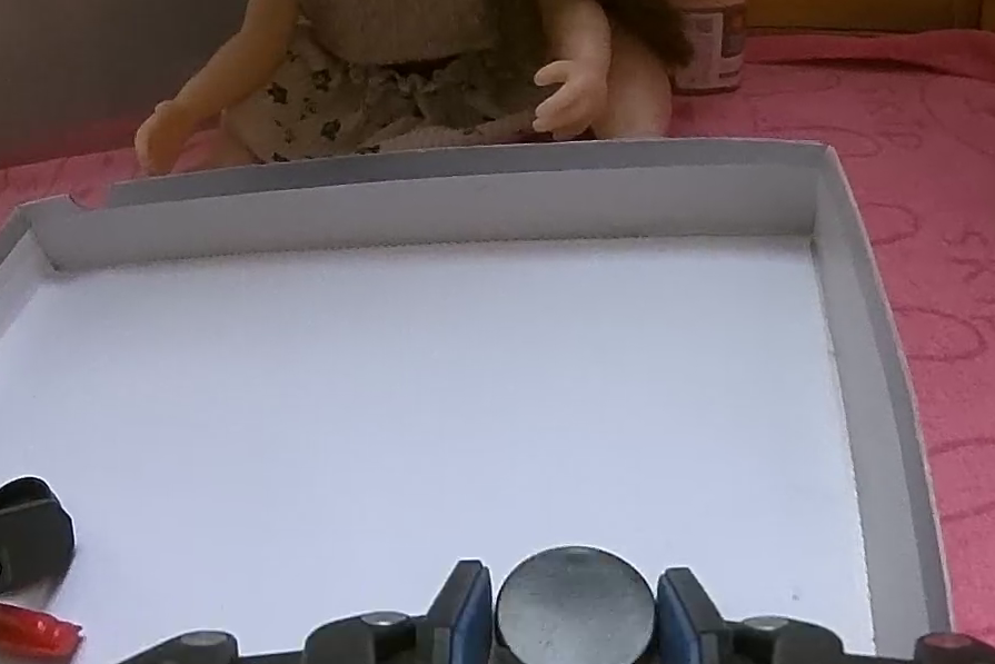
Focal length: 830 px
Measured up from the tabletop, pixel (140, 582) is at 0.0 centimeters.
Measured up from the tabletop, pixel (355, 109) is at 1.5 centimeters.
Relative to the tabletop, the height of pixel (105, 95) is 1.9 centimeters.
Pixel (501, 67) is 3.6 centimeters above the tabletop.
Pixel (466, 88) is 2.8 centimeters above the tabletop.
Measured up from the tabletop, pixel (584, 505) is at 0.0 centimeters.
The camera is 16.6 centimeters above the tabletop.
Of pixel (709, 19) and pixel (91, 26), pixel (709, 19) is lower.
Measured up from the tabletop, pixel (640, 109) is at 2.4 centimeters.
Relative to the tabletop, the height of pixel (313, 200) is 2.3 centimeters.
